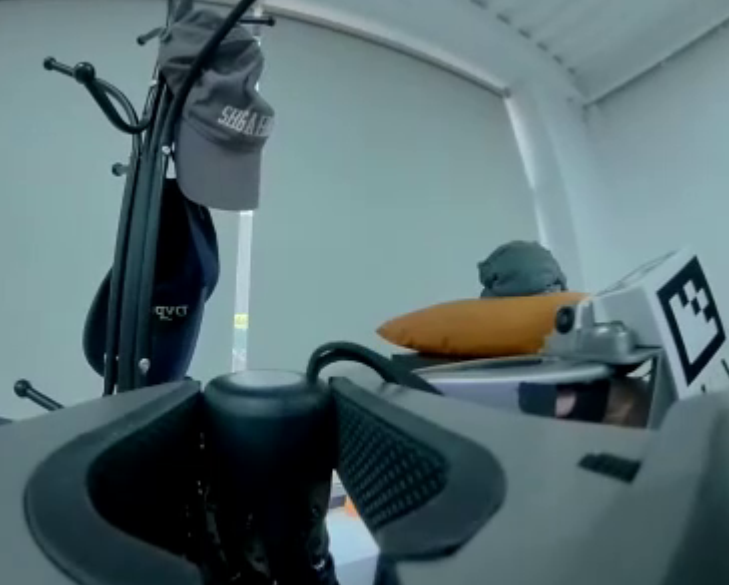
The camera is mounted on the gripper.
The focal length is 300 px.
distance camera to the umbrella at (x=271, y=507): 9.7 centimetres.
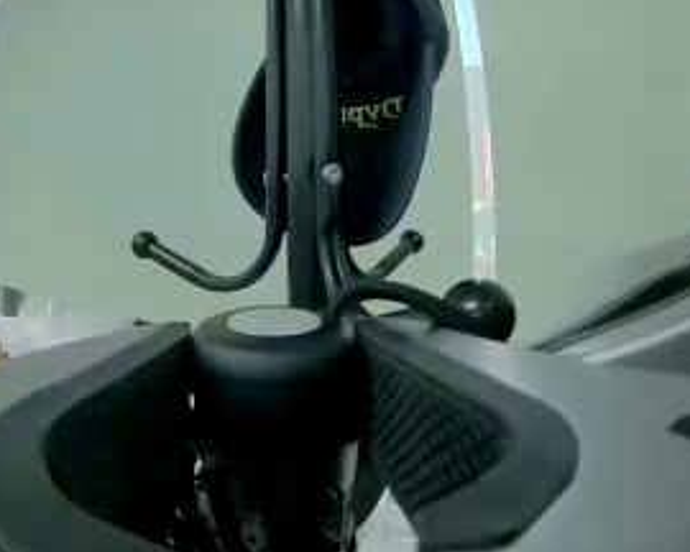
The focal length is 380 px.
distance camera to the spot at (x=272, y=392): 10.1 centimetres.
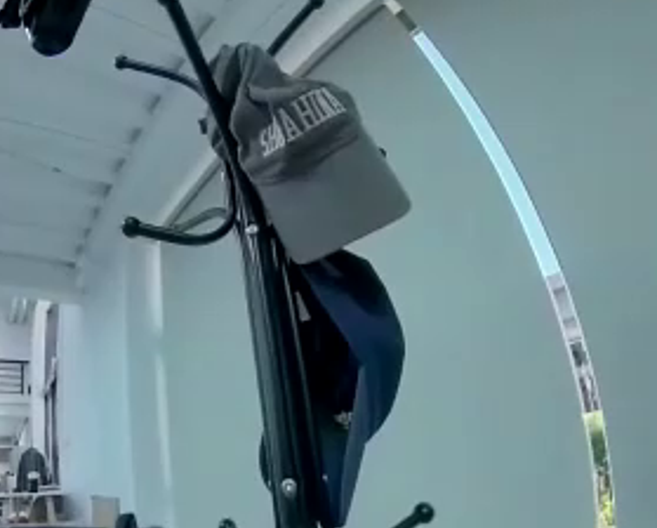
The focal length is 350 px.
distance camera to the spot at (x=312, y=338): 35.2 centimetres.
